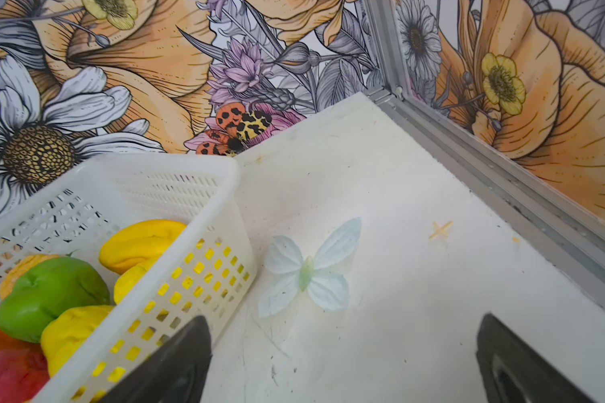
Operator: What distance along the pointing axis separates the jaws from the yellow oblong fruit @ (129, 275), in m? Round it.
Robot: 0.12 meters
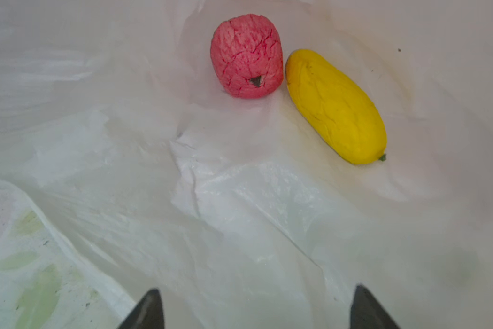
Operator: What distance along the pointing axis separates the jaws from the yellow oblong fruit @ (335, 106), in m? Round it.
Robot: 0.17 meters
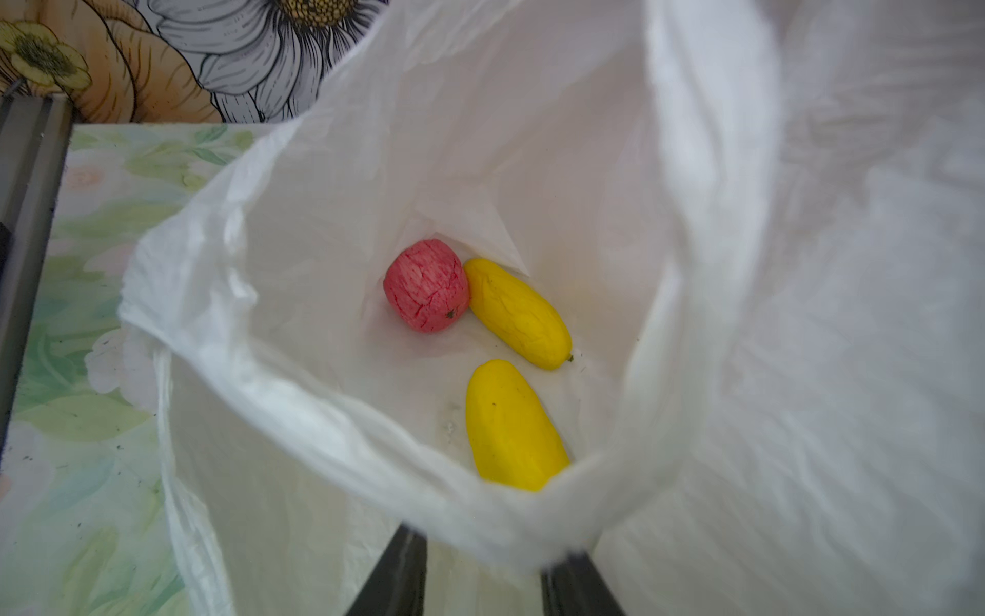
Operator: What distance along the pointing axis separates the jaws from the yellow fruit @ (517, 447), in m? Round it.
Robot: 0.09 meters
